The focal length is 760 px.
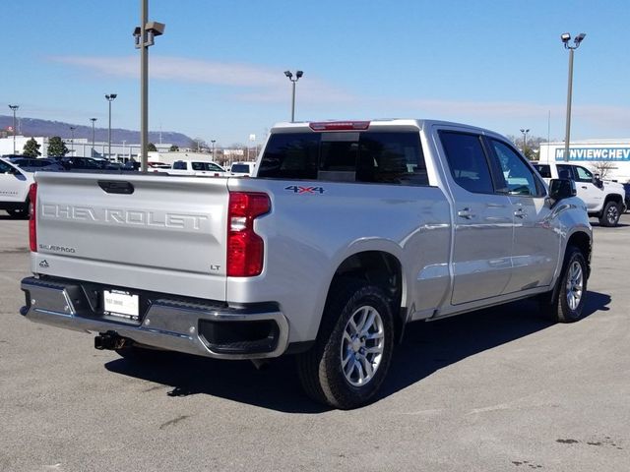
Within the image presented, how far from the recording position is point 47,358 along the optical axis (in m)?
6.38

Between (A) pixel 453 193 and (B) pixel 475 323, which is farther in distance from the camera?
(B) pixel 475 323

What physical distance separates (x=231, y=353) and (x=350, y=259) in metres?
1.23

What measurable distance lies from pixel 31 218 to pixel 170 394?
1.64 m

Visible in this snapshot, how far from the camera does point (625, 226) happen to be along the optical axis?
1005 inches

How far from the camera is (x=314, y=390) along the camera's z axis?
202 inches

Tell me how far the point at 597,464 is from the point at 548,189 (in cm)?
397

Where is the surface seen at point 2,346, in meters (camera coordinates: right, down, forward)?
(-2.75, 0.97, 6.72)

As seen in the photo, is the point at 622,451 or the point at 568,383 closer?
the point at 622,451

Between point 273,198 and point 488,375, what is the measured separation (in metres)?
2.78

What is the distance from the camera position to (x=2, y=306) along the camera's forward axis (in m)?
8.44

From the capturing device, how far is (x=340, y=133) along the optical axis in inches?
267

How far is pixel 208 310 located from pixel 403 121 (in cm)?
279

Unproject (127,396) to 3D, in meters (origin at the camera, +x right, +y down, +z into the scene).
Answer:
(-1.34, 1.15, 5.46)

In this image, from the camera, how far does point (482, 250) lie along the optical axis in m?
6.59

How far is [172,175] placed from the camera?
4.83 metres

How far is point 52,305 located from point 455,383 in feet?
10.1

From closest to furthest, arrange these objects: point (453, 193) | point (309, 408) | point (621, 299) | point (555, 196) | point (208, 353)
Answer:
point (208, 353)
point (309, 408)
point (453, 193)
point (555, 196)
point (621, 299)

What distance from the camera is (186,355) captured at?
21.7ft

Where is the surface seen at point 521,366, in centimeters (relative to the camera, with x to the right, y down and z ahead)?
(177, 112, 657)

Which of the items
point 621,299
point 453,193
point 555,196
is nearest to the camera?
point 453,193

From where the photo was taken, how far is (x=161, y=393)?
5.55 meters
